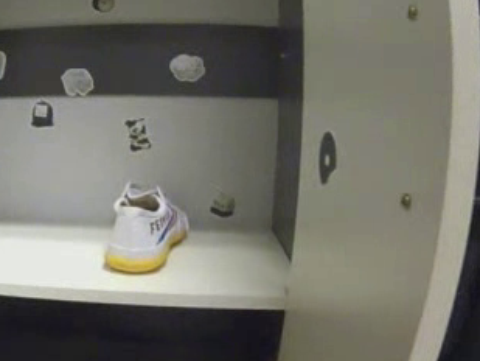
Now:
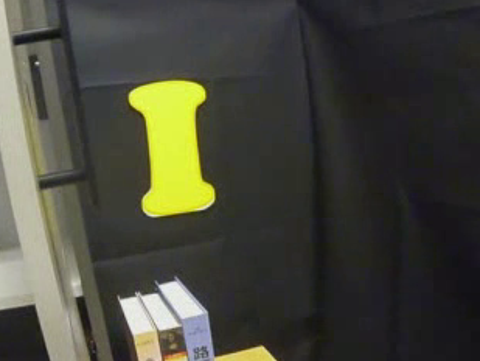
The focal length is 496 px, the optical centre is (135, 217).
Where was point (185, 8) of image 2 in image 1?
hidden
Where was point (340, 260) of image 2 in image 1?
out of view
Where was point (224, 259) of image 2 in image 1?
hidden
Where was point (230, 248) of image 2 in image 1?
hidden
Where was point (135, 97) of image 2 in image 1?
hidden
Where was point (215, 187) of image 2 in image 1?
hidden
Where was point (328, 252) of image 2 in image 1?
out of view
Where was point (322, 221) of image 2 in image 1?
out of view
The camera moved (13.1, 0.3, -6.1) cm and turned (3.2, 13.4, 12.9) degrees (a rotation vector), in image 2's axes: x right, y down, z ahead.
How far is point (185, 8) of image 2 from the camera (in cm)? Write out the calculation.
In image 1: hidden, so can't triangulate
Estimated depth ≈ 94.5 cm
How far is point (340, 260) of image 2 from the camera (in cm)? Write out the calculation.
In image 1: out of view, so can't triangulate
Estimated depth ≈ 103.9 cm
